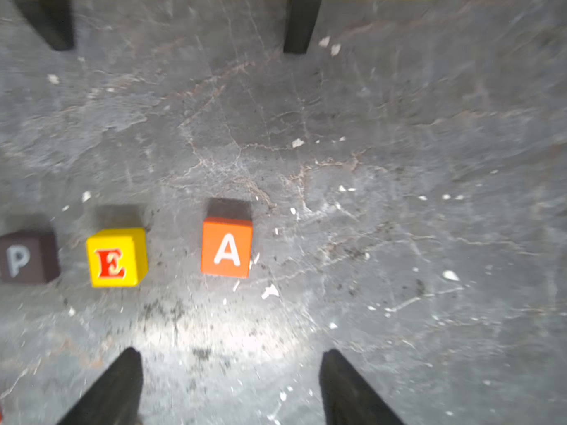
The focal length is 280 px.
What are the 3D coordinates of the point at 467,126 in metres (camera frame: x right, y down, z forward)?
(0.103, -0.047, 0.179)

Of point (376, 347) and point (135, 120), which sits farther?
point (376, 347)

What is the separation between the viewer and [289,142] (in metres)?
0.169

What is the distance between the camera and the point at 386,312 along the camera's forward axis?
196 mm

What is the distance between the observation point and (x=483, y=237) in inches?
7.61

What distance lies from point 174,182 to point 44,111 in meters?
0.091

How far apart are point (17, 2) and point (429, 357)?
0.999 feet

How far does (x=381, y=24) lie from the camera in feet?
0.535

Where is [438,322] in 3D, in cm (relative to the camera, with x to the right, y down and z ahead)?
(9.7, 6.5, 20.1)

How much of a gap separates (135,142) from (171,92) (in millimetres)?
36

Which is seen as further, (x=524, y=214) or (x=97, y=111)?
(x=524, y=214)

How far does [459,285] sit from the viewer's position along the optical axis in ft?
0.649

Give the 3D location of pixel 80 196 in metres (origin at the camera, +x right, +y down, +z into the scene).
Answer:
(-0.132, -0.009, 0.160)

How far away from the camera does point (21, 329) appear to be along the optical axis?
0.562ft

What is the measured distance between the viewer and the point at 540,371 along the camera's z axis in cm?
21.5

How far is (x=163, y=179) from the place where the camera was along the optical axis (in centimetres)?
16.4

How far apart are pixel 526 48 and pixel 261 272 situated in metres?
0.190

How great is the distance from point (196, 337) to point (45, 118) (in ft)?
0.542

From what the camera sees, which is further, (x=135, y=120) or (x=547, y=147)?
(x=547, y=147)

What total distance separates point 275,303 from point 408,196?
0.103 metres

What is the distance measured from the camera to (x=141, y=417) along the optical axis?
0.193m
